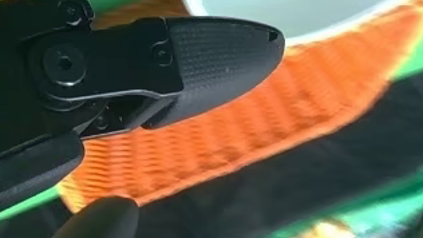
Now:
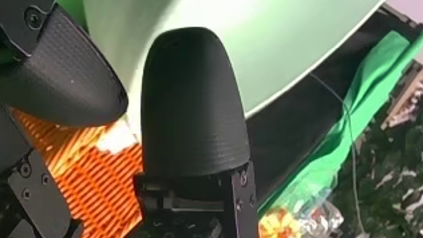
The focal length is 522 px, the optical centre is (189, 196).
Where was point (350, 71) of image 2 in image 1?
out of view
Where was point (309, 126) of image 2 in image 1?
[409, 155]
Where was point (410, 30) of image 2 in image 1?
out of view
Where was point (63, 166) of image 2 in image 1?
hidden
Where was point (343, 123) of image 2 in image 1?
out of view
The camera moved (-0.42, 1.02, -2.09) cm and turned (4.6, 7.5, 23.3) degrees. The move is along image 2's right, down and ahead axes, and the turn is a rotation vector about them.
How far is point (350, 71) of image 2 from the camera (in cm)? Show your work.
Match in image 1: out of view, so can't triangulate
Estimated depth: about 112.7 cm
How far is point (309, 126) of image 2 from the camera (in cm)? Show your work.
Match in image 1: (409, 155)
Lens distortion: small
Without the rotation = (409, 155) rotated by (-4.6, -7.5, -23.3) degrees = (309, 131)
Shift in y = 131 - 126 = 5 px, too small to triangulate
Estimated depth: about 106.9 cm
